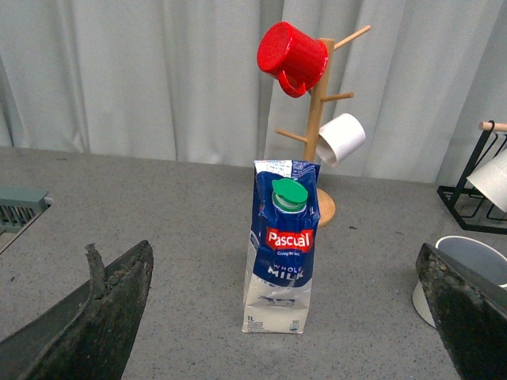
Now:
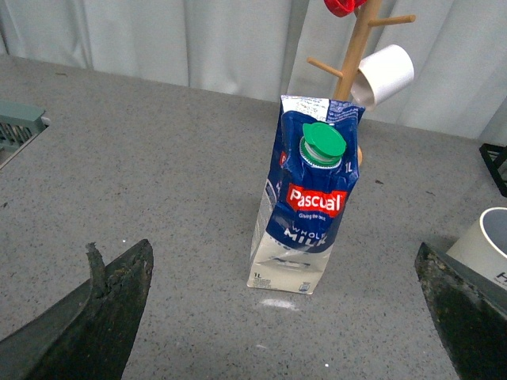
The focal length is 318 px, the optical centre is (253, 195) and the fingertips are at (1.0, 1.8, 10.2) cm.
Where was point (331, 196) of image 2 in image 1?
[301, 235]
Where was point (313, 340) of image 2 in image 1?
[308, 375]
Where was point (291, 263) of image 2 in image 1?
[279, 301]
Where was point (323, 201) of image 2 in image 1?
[296, 240]
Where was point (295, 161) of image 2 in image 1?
[269, 209]
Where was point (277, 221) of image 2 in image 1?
[261, 262]
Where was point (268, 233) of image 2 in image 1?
[255, 274]
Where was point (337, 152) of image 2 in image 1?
[301, 199]
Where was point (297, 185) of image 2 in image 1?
[273, 228]
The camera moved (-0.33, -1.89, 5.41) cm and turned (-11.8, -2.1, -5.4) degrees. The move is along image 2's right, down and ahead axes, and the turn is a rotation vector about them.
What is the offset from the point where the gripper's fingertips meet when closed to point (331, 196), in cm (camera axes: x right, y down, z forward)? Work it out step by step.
Same point in image 1: (301, 235)
Lens distortion: small
Corrected for the turn = (301, 235) rotated by (11.8, 2.1, 5.4) degrees = (312, 174)
Parallax in y = 174 − 196 = -22 px
Pixels from centre = 174 − 195 = -21 px
Depth = (focal length × move down − pixels from centre × move ahead) / parallax = (318 × (-1.89) − (-21) × 5.41) / (-22) = (-601.02 − (-113.61)) / (-22) = -487.41 / (-22) = 22.2 cm
Right of the camera = (x − centre x) × depth / focal length = (331 − 253) × 22.2 / 318 = 5.4 cm
Down from the camera = (y − centre y) × depth / focal length = (196 − 195) × 22.2 / 318 = 0.1 cm
Offset = (right, down, depth) − fingertips = (5.4, 0.1, 22.2) − (1.0, 1.8, 10.2) = (4.4, -1.7, 12.0) cm
Between the fingers? no
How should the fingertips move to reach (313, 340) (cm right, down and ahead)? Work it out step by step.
Same point in image 1: (308, 375)
Lens distortion: small
Corrected for the turn = (308, 375) rotated by (11.8, 2.1, 5.4) degrees = (302, 302)
Parallax in y = 302 − 340 = -38 px
Pixels from centre = 302 − 195 = 107 px
Depth = (focal length × move down − pixels from centre × move ahead) / parallax = (318 × (-1.89) − 107 × 5.41) / (-38) = (-601.02 − 578.87) / (-38) = -1179.89 / (-38) = 31.0 cm
Right of the camera = (x − centre x) × depth / focal length = (313 − 253) × 31.0 / 318 = 5.8 cm
Down from the camera = (y − centre y) × depth / focal length = (340 − 195) × 31.0 / 318 = 14.1 cm
Offset = (right, down, depth) − fingertips = (5.8, 14.1, 31.0) − (1.0, 1.8, 10.2) = (4.8, 12.3, 20.8) cm
Between the fingers? no
